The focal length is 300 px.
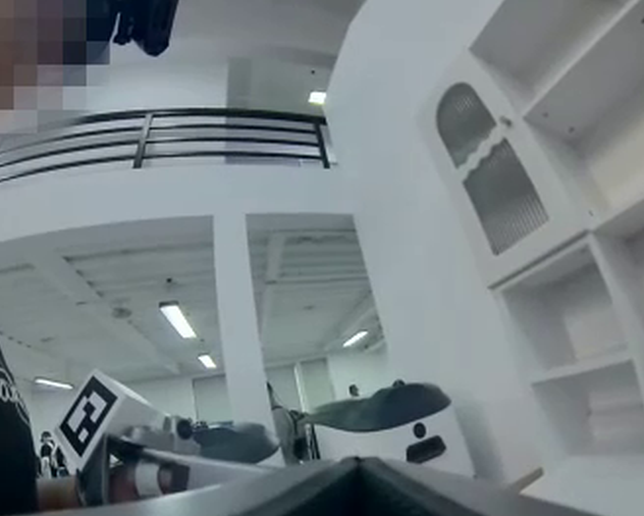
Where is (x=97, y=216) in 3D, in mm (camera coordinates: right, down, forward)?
(-1463, -312, 1757)

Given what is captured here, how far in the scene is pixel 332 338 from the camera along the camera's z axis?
5.142m

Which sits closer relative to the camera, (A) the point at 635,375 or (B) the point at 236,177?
(A) the point at 635,375

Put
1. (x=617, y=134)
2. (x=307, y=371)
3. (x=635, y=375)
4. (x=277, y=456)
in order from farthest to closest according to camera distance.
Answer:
(x=307, y=371)
(x=277, y=456)
(x=617, y=134)
(x=635, y=375)

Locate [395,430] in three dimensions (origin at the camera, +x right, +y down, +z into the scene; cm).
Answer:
(22.7, 54.8, 81.5)

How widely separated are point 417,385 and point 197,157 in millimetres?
2506

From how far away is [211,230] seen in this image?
208.0 cm

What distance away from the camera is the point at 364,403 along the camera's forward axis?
927 millimetres

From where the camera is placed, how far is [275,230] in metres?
2.349

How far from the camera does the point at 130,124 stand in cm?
248.6

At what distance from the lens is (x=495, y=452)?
885mm

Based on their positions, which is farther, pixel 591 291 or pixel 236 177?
pixel 236 177

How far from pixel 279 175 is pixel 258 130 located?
82.8 centimetres

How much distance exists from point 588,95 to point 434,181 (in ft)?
2.682

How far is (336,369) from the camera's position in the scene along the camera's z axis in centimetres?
501.0

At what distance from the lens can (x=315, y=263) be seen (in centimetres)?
310.4

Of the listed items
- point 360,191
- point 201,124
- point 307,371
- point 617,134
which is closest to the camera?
point 617,134

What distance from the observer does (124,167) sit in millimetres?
2259

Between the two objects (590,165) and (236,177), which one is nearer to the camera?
(590,165)

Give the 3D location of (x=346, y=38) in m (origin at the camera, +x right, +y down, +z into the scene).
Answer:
(0.158, -1.910, 2.340)

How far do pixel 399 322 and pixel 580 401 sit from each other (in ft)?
3.570

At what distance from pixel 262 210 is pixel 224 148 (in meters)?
1.002

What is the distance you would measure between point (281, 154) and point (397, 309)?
1.780 m
